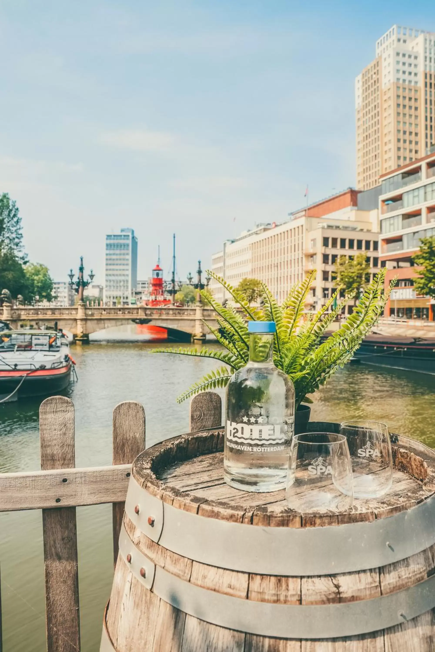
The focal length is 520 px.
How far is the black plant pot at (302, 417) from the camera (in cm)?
207.4
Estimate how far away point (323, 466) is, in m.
1.382
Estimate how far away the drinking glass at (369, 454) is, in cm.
160.8
